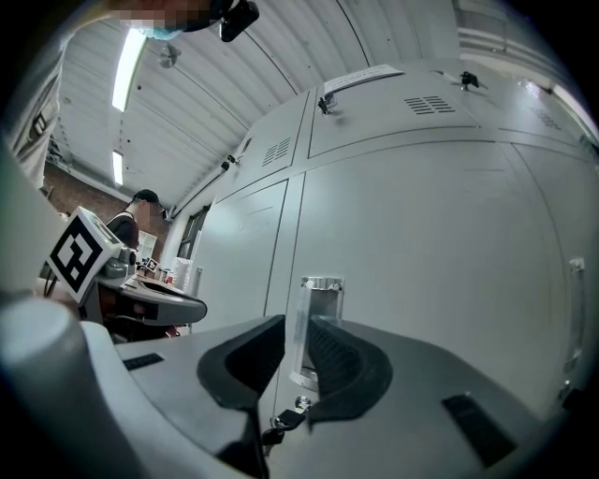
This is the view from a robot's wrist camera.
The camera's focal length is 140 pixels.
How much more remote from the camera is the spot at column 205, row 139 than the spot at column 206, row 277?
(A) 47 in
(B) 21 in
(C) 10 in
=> A
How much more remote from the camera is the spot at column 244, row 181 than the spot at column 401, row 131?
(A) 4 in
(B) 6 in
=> B
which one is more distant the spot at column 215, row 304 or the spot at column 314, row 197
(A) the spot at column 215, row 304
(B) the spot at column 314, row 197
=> A
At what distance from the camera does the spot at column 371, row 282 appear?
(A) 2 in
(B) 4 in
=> B
